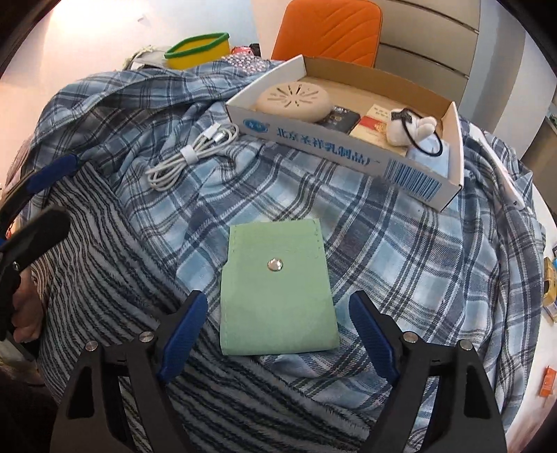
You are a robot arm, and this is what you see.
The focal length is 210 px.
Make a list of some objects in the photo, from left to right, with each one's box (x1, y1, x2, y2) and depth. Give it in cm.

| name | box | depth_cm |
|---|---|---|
| white charging cable | [145, 123, 239, 191] | 19.6 |
| green leather pouch | [220, 219, 339, 355] | 12.8 |
| cardboard box | [226, 55, 464, 211] | 24.8 |
| beige round case | [255, 82, 333, 123] | 17.9 |
| black electronic device | [317, 106, 361, 134] | 18.4 |
| white plush toy | [386, 109, 437, 146] | 13.8 |

